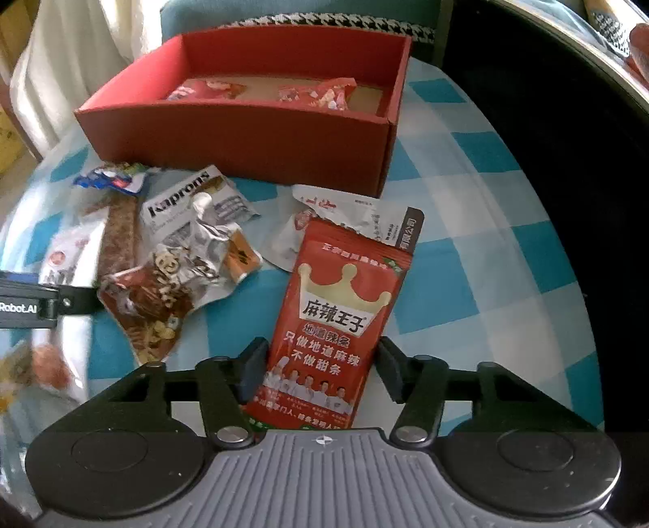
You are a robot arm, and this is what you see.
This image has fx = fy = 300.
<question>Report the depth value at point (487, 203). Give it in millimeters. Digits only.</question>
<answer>209</answer>
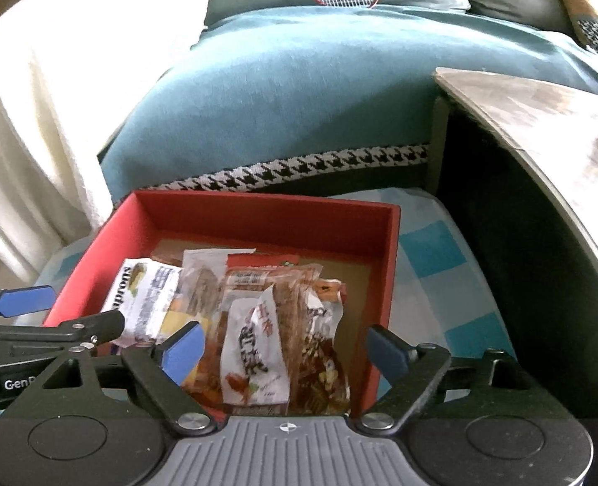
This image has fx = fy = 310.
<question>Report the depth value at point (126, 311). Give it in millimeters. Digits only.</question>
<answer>236</answer>
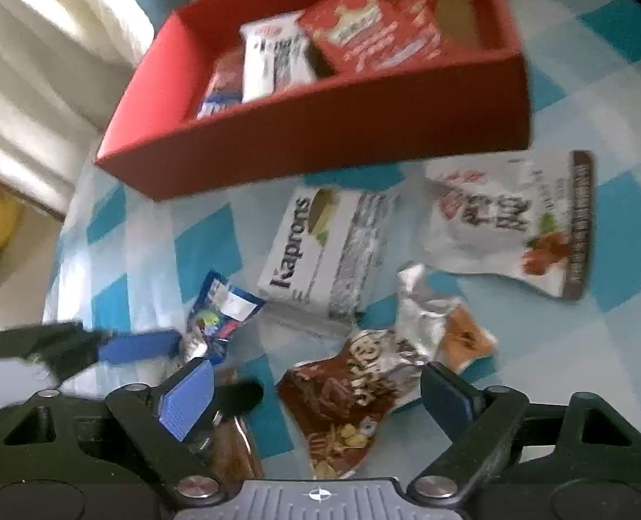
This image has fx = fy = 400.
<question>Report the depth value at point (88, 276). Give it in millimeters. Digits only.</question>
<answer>332</answer>
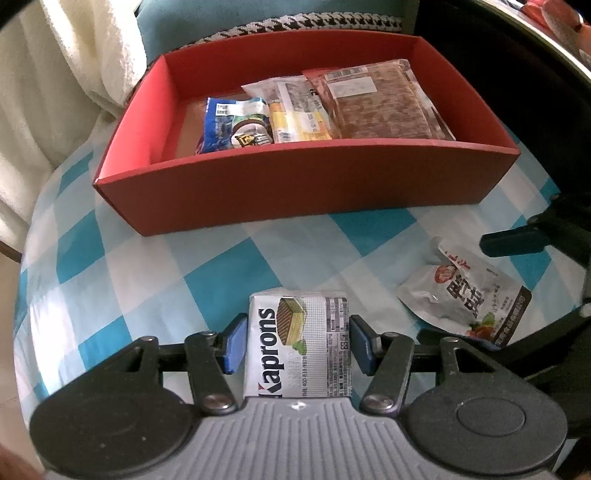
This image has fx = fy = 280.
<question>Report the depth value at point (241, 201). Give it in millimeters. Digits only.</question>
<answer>169</answer>
